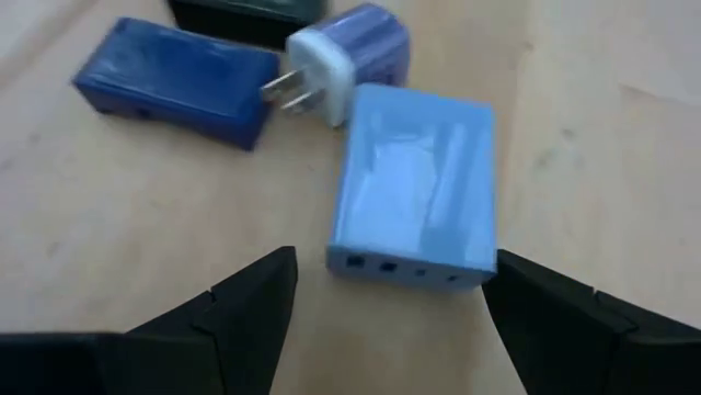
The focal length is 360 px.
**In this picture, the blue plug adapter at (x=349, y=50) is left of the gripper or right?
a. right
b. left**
b. left

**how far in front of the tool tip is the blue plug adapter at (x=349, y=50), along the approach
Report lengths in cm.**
2.5 cm

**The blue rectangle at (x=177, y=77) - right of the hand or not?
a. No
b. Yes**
a. No

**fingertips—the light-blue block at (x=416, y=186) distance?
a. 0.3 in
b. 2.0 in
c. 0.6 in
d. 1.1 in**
d. 1.1 in

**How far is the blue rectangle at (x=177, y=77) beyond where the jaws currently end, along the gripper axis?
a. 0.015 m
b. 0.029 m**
b. 0.029 m

